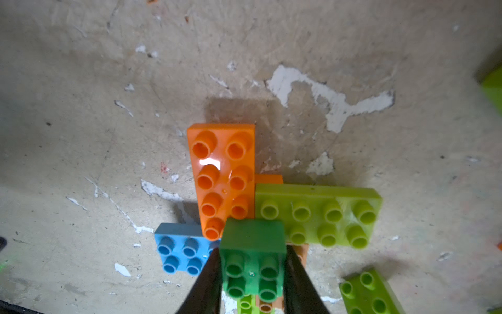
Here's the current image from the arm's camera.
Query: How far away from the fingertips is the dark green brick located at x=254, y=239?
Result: 0.015 meters
